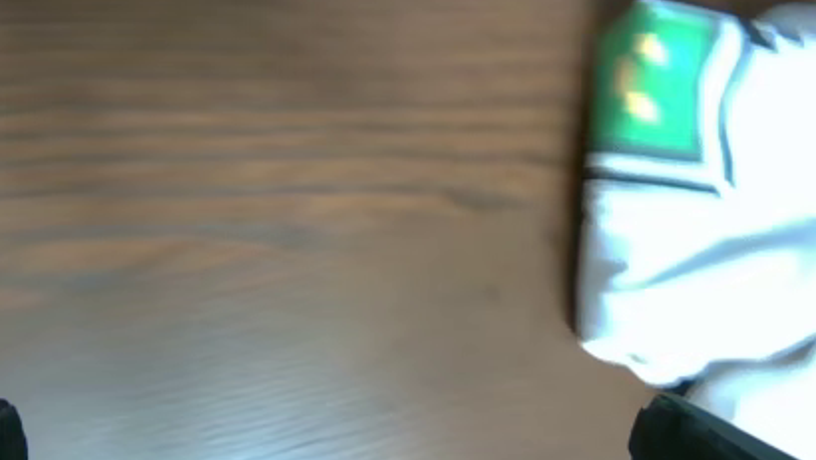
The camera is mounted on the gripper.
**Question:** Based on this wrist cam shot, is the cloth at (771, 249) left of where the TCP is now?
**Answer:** No.

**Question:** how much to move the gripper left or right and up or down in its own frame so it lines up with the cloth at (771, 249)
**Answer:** 19.9 cm to the right, 7.5 cm down.

